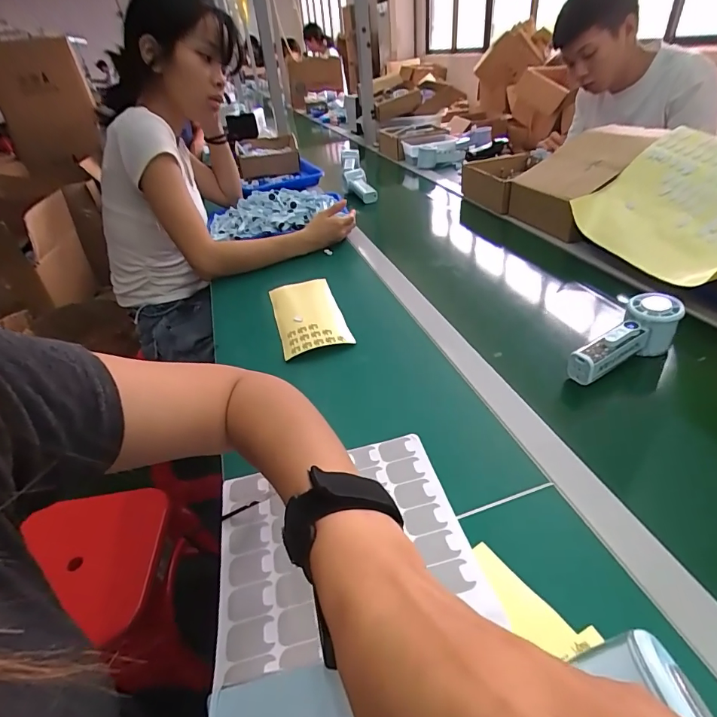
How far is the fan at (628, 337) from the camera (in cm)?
51.2
